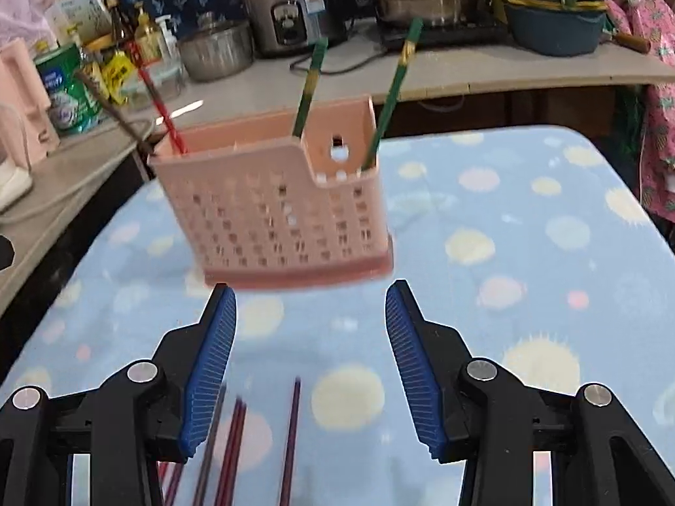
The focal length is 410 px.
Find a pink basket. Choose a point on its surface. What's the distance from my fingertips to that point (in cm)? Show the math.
Where the fingertips would meet: pixel (314, 305), depth ≈ 12.9 cm
Pink basket: pixel (273, 210), depth ≈ 32.2 cm
Forward = object depth - fingertip depth = 32.2 - 12.9 = 19.3 cm
Right of the fingertips ≈ -3.1 cm
Down from the fingertips ≈ -2.3 cm
Distance = √(forward² + right² + down²) = √(19.3² + (-3.1)² + (-2.3)²) = 19.7 cm
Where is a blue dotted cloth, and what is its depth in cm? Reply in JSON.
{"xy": [524, 246], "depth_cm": 33.6}
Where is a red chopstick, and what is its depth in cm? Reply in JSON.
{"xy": [295, 405], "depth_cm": 26.3}
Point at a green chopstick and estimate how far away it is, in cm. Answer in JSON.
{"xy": [418, 25], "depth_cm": 29.0}
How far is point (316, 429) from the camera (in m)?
0.246
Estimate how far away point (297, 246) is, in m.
0.344
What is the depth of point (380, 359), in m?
0.282
